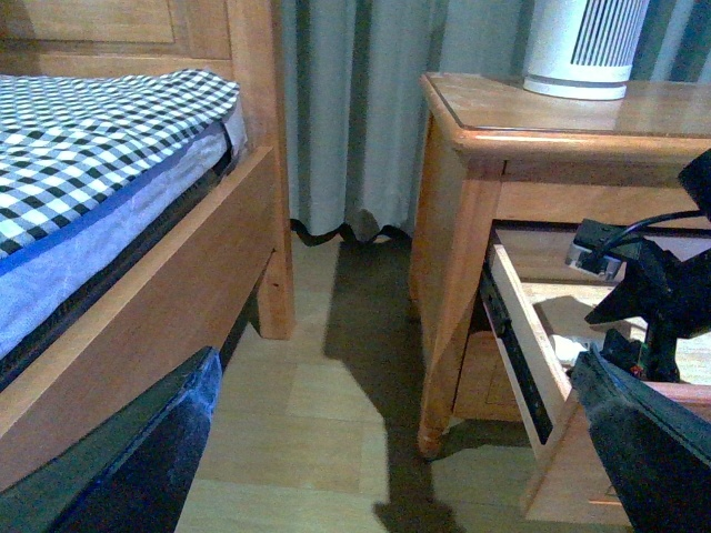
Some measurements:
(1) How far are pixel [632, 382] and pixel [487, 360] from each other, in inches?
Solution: Approx. 19.1in
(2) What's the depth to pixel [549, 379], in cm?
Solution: Approx. 28.3cm
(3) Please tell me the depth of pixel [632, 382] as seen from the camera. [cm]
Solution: Approx. 8.6cm
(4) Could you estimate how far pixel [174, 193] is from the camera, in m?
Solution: Approx. 0.413m
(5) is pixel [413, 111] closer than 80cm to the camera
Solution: No
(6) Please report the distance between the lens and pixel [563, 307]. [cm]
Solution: Approx. 45.9cm
